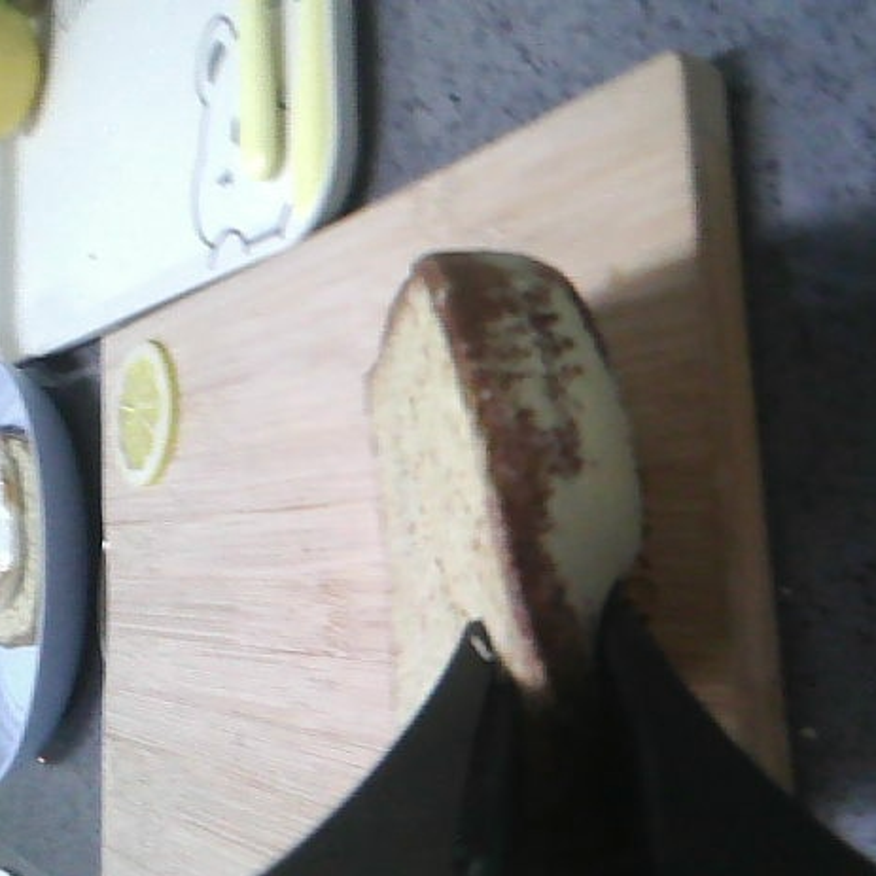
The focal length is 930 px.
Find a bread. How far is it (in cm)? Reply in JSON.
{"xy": [502, 436], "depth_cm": 10.0}
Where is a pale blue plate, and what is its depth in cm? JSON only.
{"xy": [2, 695], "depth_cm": 54.2}
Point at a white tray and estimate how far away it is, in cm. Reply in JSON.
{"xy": [129, 203], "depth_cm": 44.6}
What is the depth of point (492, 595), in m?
0.102
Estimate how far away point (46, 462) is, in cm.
44.9
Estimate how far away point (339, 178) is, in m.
0.302
